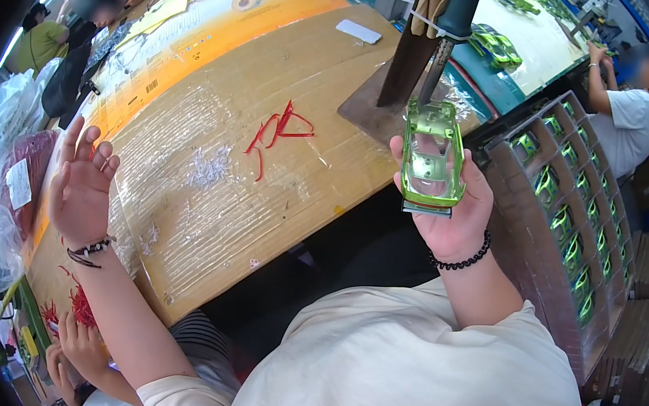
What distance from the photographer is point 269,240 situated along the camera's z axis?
0.914ft

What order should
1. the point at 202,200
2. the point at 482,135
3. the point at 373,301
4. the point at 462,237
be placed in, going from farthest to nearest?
the point at 482,135, the point at 373,301, the point at 202,200, the point at 462,237

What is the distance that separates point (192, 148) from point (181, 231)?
108mm

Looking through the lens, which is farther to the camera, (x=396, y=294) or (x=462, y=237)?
(x=396, y=294)

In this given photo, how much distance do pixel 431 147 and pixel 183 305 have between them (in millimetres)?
359

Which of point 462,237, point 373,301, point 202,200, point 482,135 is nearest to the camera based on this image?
point 462,237

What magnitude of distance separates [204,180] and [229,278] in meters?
0.12

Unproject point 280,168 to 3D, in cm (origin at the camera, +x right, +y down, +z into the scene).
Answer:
(-5.3, -4.2, 29.4)

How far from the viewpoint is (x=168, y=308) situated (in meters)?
0.26

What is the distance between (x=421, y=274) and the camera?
16.19 inches

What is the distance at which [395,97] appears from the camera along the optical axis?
0.956ft

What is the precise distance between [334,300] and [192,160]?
0.992ft

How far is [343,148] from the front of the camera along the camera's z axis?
0.981 ft

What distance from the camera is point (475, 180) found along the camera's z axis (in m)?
0.20

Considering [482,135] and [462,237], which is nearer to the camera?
[462,237]

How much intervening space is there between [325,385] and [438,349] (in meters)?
0.12

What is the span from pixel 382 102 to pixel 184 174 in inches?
10.75

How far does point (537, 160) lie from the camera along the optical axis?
351 mm

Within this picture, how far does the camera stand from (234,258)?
27.3cm

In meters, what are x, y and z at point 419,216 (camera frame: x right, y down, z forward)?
(0.099, 0.013, 0.247)

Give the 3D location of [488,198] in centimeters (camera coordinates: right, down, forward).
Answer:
(15.9, -0.6, 20.4)

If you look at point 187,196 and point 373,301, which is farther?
point 373,301

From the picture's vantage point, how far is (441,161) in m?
0.22
